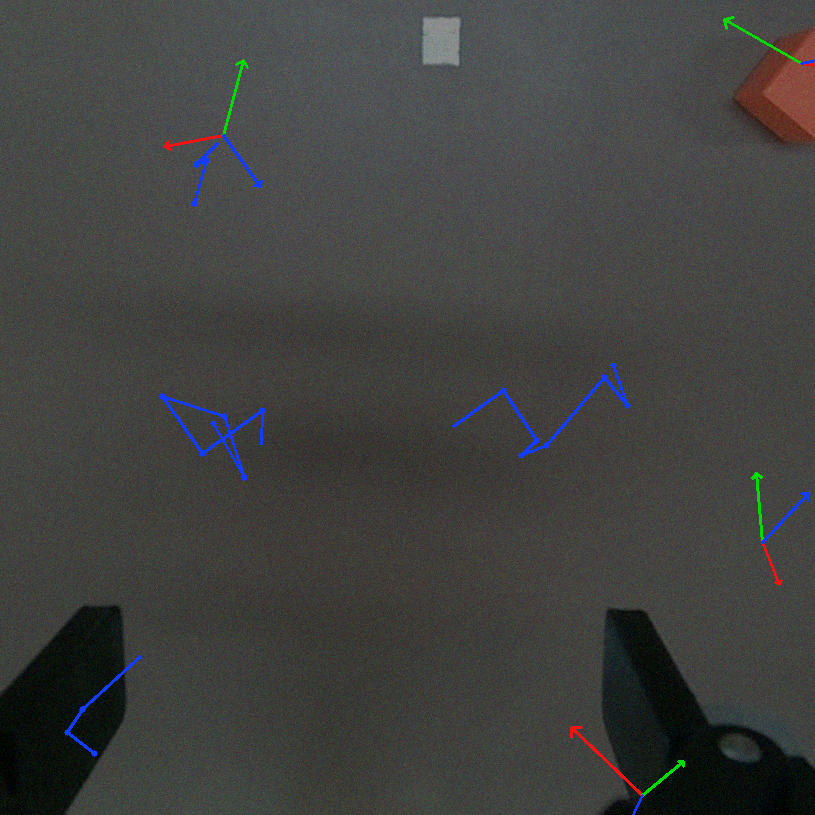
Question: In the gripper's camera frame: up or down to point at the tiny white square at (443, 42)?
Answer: up

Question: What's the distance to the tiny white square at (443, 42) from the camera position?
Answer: 52.6 centimetres

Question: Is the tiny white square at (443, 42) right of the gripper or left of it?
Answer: right

